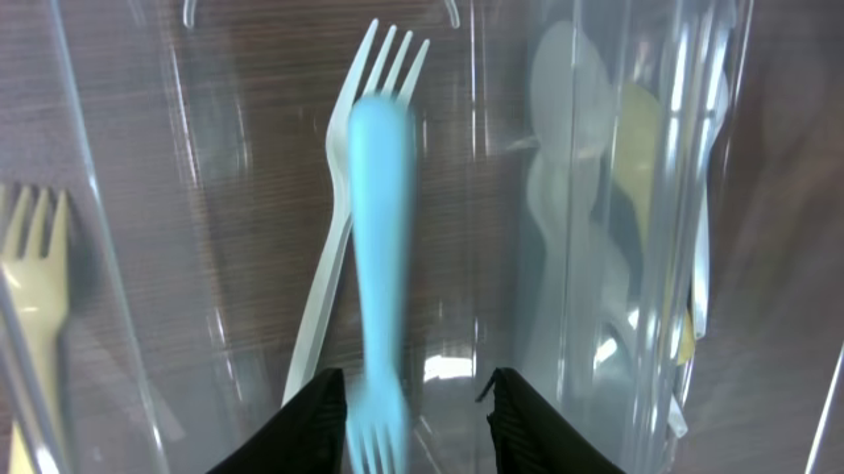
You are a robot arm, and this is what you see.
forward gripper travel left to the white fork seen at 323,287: 87 millimeters
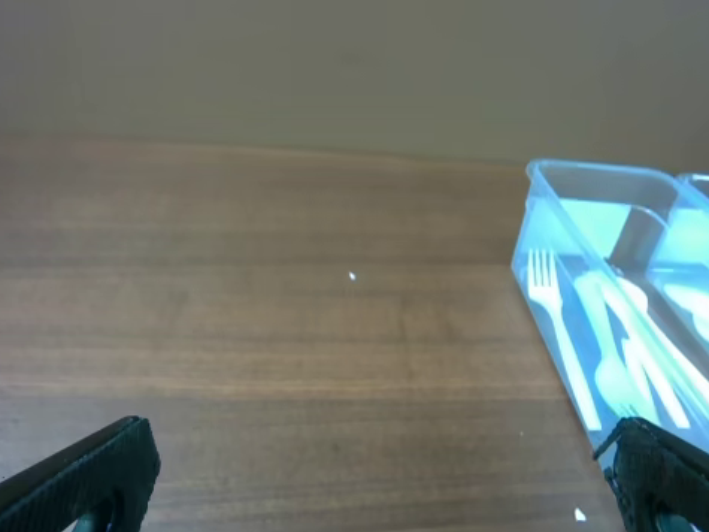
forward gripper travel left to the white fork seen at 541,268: 287 millimeters
